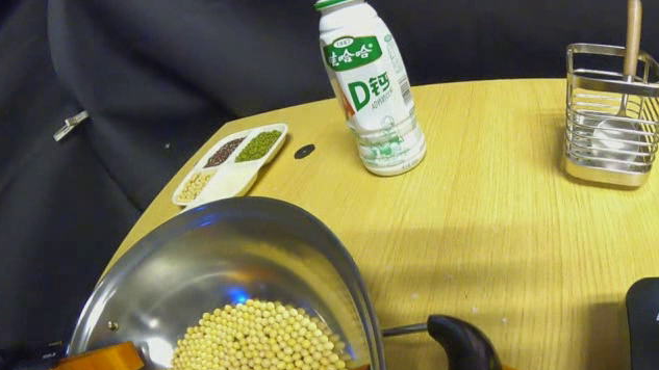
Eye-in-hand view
the spot at pixel <547, 165> to the spot at pixel <420, 203> dist (millimetres) = 121
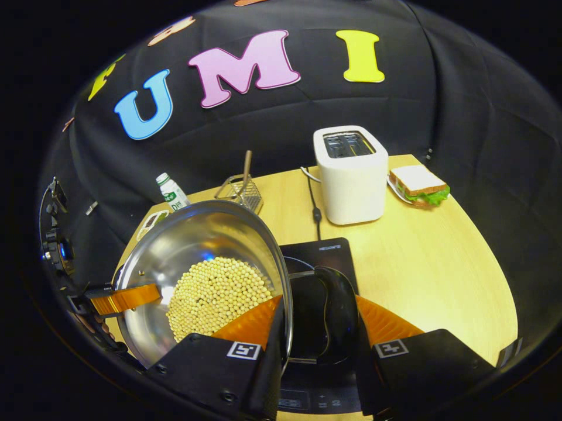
the spot at pixel <307, 212> to the spot at pixel <431, 139> dist (millimetres) = 776
